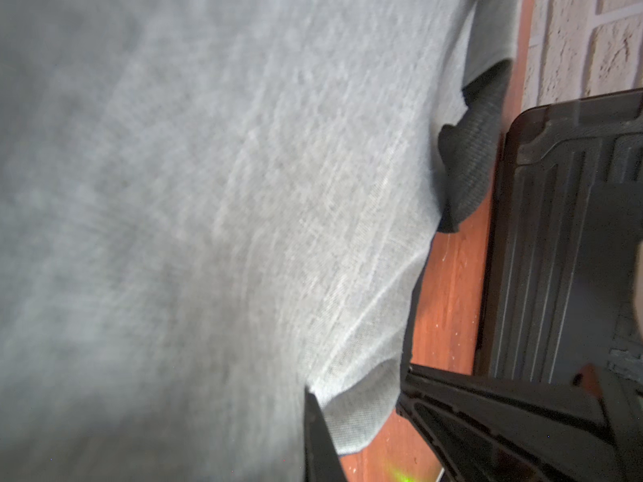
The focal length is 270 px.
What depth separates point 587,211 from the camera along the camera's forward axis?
28.7 centimetres

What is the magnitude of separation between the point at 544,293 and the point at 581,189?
10.4 cm

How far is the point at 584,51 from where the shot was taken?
15.43 inches

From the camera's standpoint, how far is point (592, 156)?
0.278 meters

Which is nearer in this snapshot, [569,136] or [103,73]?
[103,73]

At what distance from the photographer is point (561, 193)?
11.65 inches

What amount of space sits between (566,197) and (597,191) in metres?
0.021

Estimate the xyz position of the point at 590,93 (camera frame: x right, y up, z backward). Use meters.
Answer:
(0.352, 0.182, -0.396)

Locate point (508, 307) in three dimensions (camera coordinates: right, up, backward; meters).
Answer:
(0.217, -0.074, -0.339)

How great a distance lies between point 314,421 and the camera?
0.248ft

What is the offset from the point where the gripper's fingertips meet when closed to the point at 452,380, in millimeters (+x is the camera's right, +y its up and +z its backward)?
(75, -15, -49)

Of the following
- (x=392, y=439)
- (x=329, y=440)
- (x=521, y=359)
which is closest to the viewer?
(x=329, y=440)

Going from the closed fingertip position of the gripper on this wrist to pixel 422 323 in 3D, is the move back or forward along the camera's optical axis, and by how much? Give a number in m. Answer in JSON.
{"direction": "forward", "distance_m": 0.128}

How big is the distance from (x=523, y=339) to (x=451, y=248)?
17.6 centimetres

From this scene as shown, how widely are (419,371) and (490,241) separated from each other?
0.855ft

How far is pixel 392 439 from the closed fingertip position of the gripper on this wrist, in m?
0.159

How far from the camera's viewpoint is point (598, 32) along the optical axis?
15.02 inches

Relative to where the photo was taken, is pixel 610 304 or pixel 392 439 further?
pixel 610 304

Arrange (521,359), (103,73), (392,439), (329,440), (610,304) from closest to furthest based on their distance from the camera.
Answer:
(103,73), (329,440), (392,439), (610,304), (521,359)

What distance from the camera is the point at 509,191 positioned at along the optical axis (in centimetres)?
32.0

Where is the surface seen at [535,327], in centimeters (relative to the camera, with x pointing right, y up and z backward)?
(23.7, -9.2, -32.7)

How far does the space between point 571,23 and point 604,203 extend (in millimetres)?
270

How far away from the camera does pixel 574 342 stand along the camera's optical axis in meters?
0.309

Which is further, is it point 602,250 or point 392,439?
point 602,250

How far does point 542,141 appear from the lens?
299mm

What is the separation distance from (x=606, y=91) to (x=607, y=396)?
0.437 m

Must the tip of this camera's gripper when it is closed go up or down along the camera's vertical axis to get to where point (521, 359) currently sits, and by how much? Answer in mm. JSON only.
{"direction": "down", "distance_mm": 79}
